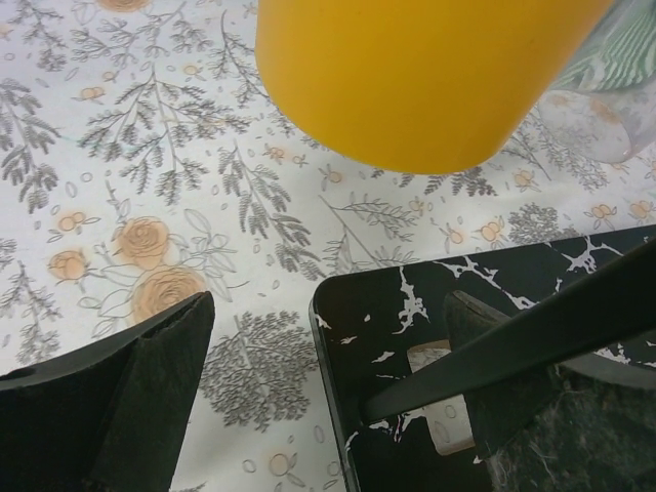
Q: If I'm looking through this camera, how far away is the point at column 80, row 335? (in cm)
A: Approx. 19.6 cm
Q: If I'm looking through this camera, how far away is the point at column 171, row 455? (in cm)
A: Approx. 11.2 cm
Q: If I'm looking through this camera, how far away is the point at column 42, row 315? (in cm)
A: Approx. 19.7 cm
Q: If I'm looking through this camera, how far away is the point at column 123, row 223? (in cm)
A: Approx. 22.6 cm
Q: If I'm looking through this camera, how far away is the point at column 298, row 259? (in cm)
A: Approx. 23.4 cm
